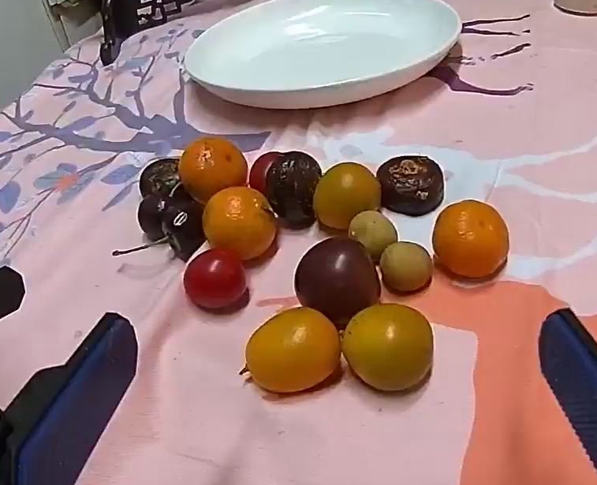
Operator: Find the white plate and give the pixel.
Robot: (x=324, y=50)
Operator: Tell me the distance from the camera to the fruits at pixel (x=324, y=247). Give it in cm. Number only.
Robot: 21.6
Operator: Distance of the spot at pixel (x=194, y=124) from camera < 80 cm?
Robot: yep
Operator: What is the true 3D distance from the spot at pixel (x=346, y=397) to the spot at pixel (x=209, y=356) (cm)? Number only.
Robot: 6.9
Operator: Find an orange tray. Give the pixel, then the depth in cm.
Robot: no orange tray visible
